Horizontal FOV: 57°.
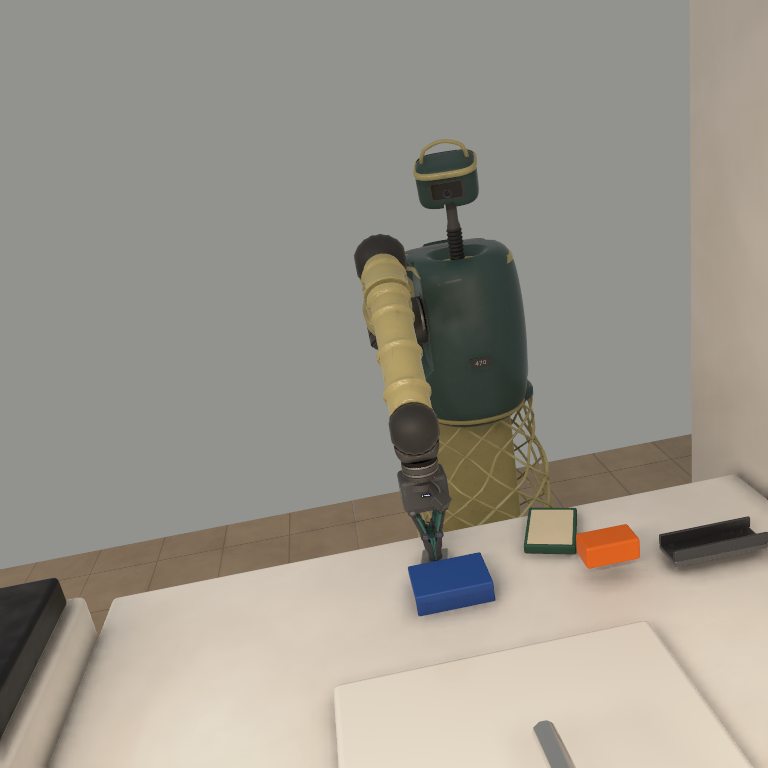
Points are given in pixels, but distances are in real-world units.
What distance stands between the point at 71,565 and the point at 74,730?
2.45m

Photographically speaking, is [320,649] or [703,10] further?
[703,10]

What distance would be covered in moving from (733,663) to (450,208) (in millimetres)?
1343

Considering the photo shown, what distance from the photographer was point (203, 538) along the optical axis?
331.2 centimetres

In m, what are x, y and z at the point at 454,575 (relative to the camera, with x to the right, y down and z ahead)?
(0.118, 0.319, 1.190)

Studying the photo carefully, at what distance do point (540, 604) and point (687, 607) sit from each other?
220mm

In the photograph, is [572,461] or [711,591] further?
[572,461]

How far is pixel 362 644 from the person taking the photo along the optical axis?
3.682 ft

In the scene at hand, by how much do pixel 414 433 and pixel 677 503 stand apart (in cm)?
56.1

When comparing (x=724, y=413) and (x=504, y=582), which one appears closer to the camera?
(x=504, y=582)

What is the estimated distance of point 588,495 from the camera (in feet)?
10.31

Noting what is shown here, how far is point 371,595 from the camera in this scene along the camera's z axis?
4.049 feet

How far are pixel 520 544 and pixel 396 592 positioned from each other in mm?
249

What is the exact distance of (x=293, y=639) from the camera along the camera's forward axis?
115.9 centimetres

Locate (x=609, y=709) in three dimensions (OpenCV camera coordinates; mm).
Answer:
(285, 412, 903)

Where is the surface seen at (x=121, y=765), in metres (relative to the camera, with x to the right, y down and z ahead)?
(-0.358, 0.520, 0.972)

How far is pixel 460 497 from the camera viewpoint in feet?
7.95

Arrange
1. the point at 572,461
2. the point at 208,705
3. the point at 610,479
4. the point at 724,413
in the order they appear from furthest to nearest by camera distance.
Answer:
1. the point at 572,461
2. the point at 610,479
3. the point at 724,413
4. the point at 208,705

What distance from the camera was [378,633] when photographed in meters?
1.14

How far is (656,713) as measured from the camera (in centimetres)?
88.6

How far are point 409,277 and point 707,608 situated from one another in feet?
4.29

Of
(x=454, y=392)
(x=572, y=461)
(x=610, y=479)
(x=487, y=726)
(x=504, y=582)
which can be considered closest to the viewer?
(x=487, y=726)

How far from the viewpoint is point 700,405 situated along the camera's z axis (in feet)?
4.97
